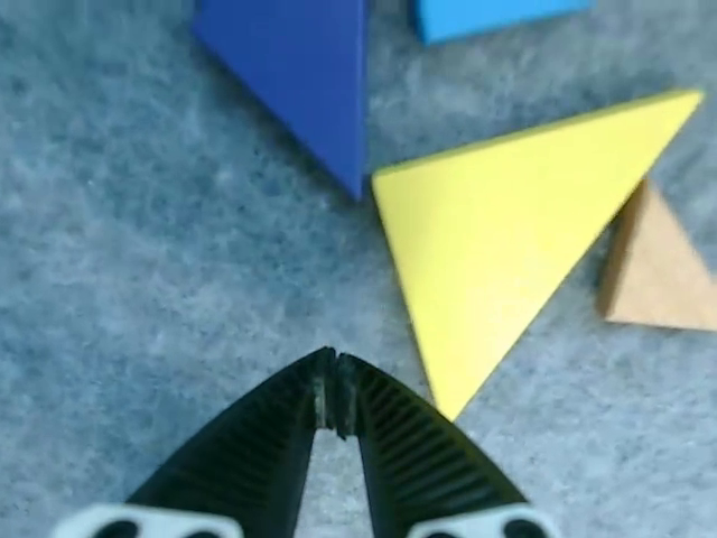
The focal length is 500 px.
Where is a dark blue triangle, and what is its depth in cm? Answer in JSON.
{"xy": [297, 67], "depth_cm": 10.1}
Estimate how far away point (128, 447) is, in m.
0.147
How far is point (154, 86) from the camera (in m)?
0.111
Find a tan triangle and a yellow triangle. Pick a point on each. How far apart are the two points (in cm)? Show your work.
Tan triangle: at (655, 270), depth ≈ 11.4 cm
Yellow triangle: at (504, 230), depth ≈ 11.3 cm
Difference in the image plane ≈ 3.5 cm
Depth difference = 11.4 - 11.3 = 0.1 cm
Total distance = √(difference in the image plane² + depth difference²) = √(3.5² + 0.1²) = 3.5 cm
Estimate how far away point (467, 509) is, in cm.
8.0
